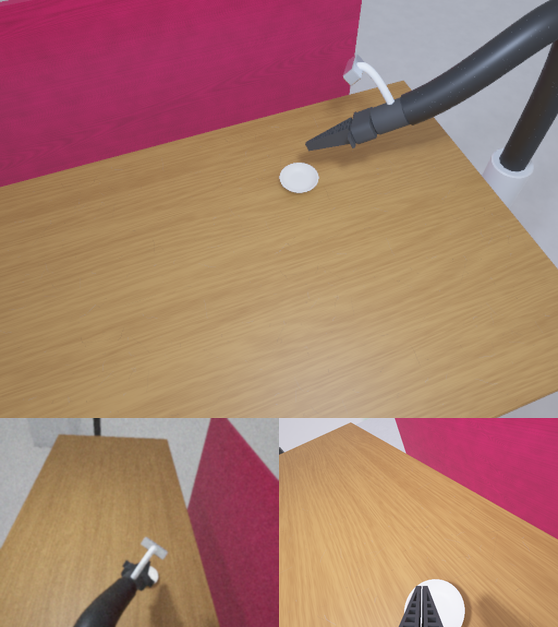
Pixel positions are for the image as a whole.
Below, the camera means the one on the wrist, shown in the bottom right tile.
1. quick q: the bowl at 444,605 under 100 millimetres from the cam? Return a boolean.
false
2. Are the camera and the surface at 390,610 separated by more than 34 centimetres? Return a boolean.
false
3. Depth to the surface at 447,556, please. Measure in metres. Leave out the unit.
0.301
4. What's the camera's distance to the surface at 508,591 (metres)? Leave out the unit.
0.237
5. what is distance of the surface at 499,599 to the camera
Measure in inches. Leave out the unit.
9.2
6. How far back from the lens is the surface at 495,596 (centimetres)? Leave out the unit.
23.8
